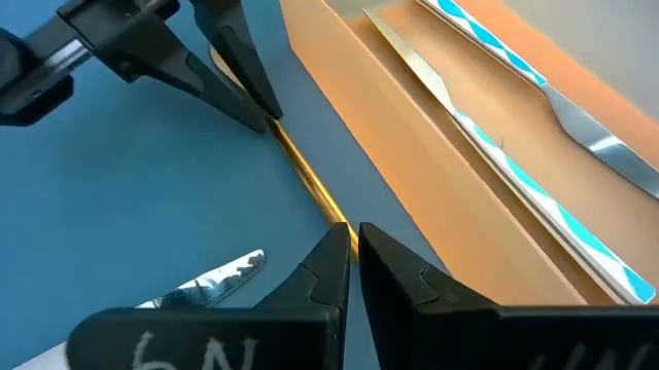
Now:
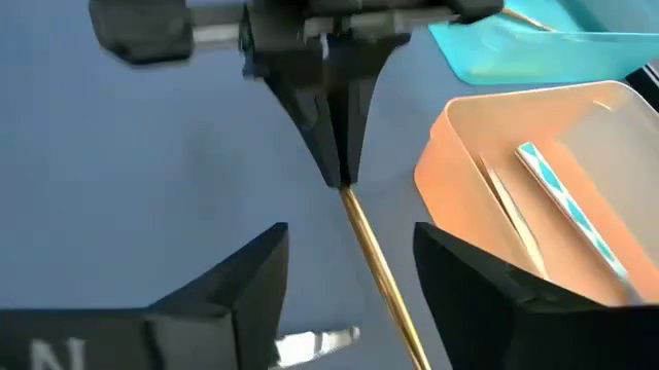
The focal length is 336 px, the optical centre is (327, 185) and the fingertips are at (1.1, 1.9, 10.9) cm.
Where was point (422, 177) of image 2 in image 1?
[303, 53]
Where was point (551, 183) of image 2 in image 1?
[452, 13]
